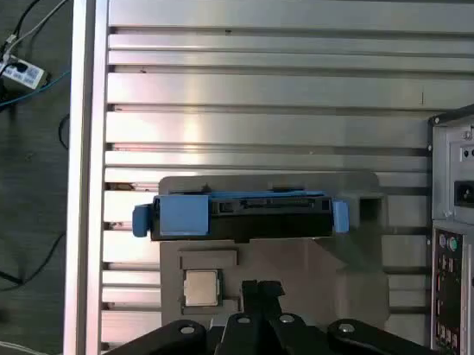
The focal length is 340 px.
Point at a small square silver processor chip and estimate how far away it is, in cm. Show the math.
Pixel: (202, 286)
Endpoints: (183, 288), (222, 288)
Apparent size = 222 − 183 = 39 px
Real size ≈ 3.7 cm
Depth = focal length × real size / apparent size = 340 × 3.7 / 39 = 32.3 cm
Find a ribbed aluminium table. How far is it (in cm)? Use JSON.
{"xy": [265, 84], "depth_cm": 34.8}
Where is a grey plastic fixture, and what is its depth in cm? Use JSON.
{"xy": [308, 275], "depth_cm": 33.2}
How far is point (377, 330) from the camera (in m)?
0.108
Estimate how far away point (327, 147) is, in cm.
34.6
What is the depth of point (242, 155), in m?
0.346
